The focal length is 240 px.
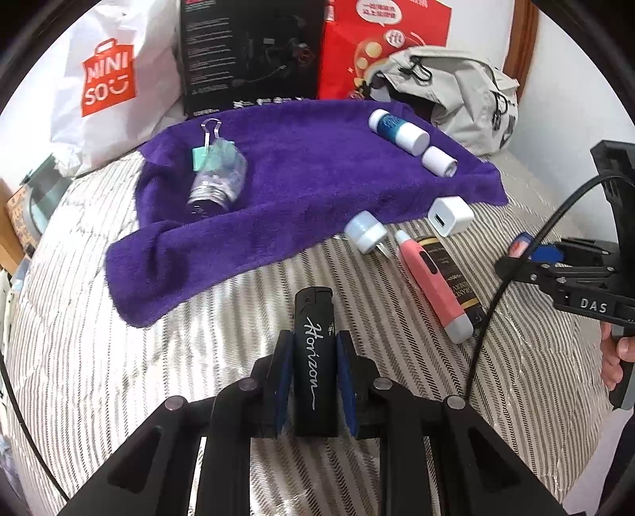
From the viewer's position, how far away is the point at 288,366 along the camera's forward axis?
9.7 centimetres

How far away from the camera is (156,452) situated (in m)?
0.04

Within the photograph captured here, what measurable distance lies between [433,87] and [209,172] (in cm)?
32.0

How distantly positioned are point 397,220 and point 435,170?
105 millimetres

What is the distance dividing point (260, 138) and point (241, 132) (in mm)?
27

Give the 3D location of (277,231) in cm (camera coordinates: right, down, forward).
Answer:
(-2.1, -2.6, 14.1)

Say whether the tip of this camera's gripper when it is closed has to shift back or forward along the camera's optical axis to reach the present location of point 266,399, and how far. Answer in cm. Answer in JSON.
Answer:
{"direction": "back", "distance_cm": 5.7}

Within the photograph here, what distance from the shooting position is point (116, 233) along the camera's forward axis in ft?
0.55

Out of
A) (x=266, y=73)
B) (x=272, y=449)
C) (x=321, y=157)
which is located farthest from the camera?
(x=266, y=73)

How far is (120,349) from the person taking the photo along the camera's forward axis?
114mm

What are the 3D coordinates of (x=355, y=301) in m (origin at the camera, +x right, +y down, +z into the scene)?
(0.025, 0.016, 0.145)

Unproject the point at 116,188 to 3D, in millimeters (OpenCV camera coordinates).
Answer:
(-237, -104, 207)

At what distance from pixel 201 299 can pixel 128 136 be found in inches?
11.64

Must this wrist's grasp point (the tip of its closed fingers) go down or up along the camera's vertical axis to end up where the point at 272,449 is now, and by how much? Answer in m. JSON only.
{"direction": "down", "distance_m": 0.049}

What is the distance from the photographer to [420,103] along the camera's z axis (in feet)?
0.99

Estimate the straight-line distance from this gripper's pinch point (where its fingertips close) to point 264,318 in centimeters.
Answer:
3.0

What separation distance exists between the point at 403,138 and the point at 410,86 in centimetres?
11.9

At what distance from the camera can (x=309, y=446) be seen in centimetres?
9.7

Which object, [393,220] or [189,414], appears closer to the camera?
[189,414]

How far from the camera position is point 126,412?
0.09m

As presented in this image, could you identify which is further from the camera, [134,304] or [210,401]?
[134,304]

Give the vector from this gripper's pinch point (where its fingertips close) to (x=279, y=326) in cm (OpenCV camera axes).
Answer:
(-1.9, -0.6, 0.3)

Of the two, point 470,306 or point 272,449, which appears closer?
point 272,449

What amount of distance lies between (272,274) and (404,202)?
11.0cm

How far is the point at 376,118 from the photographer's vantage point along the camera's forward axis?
0.26 metres

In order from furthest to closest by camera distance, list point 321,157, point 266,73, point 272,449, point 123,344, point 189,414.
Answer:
1. point 266,73
2. point 321,157
3. point 123,344
4. point 272,449
5. point 189,414

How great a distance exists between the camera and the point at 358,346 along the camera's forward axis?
0.423 ft
